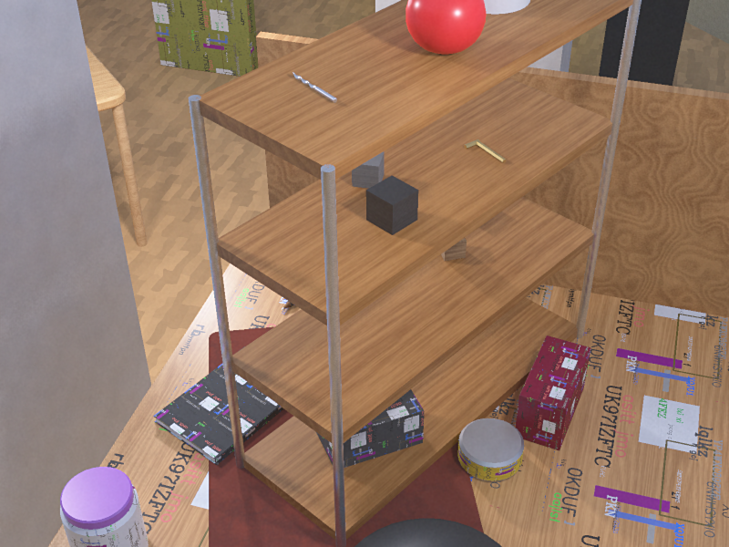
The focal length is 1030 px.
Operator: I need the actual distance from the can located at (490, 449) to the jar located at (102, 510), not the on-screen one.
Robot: about 0.49 m
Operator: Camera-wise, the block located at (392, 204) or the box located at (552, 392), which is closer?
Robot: the block
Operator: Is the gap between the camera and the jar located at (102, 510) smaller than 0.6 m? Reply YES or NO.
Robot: NO
